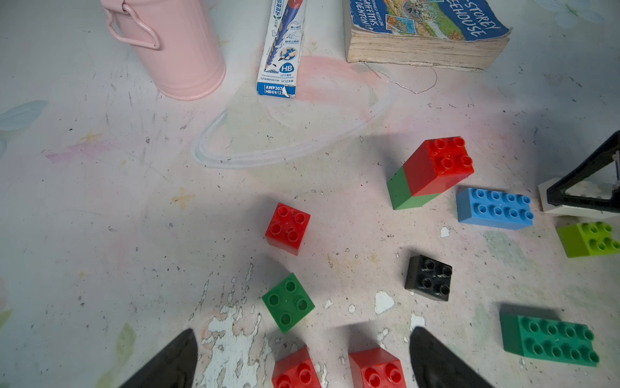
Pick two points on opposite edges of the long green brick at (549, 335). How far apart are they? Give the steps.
Actual size ≈ 3.4 cm
Endpoints: (546, 360), (552, 320)
Size in pixels = √((552 - 546)² + (360 - 320)²) = 40 px
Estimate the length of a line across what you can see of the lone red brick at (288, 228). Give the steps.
Actual size ≈ 3.1 cm
Endpoints: (270, 221), (304, 235)
Size in pixels = √((304 - 270)² + (235 - 221)²) = 37 px
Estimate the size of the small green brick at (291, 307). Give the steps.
Actual size ≈ 3.1 cm
Endpoints: (275, 286), (300, 319)
Size in pixels = √((300 - 275)² + (319 - 286)²) = 41 px
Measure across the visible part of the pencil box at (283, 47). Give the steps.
Actual size ≈ 4.8 cm
Endpoints: (264, 45), (301, 50)
Size in pixels = √((301 - 264)² + (50 - 45)²) = 37 px
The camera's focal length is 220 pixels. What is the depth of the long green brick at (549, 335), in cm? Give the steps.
Distance = focal length × actual size / size in pixels = 220 × 3.4 / 40 = 18.7 cm
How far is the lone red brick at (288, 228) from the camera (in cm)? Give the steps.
Distance = focal length × actual size / size in pixels = 220 × 3.1 / 37 = 18.4 cm
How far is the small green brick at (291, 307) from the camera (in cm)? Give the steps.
Distance = focal length × actual size / size in pixels = 220 × 3.1 / 41 = 16.6 cm
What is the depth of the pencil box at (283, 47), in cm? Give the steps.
Distance = focal length × actual size / size in pixels = 220 × 4.8 / 37 = 28.5 cm
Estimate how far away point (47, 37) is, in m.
0.30
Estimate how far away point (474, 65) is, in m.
0.30
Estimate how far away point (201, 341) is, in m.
0.20
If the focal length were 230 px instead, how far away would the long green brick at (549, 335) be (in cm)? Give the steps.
Distance = focal length × actual size / size in pixels = 230 × 3.4 / 40 = 19.6 cm
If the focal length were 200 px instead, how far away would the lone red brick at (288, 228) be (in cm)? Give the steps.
Distance = focal length × actual size / size in pixels = 200 × 3.1 / 37 = 16.8 cm
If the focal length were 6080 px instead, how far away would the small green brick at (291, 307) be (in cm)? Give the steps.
Distance = focal length × actual size / size in pixels = 6080 × 3.1 / 41 = 459.7 cm
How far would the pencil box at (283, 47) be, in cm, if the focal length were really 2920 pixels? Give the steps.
Distance = focal length × actual size / size in pixels = 2920 × 4.8 / 37 = 378.8 cm
